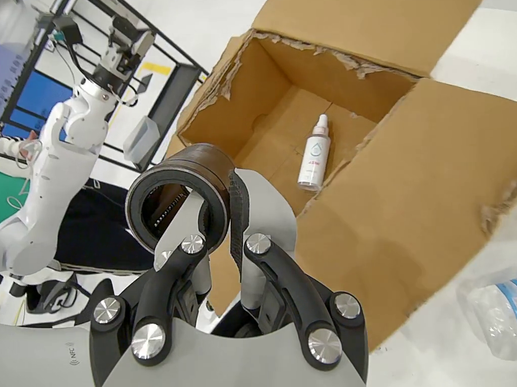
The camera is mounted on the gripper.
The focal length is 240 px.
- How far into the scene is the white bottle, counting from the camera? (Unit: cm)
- 40.6 cm
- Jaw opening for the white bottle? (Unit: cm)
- 4.1 cm
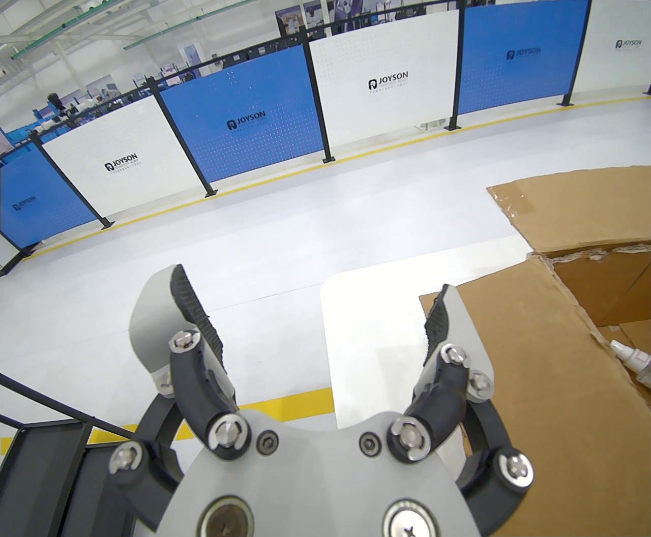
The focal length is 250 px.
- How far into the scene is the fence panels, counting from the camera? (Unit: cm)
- 245.6 cm
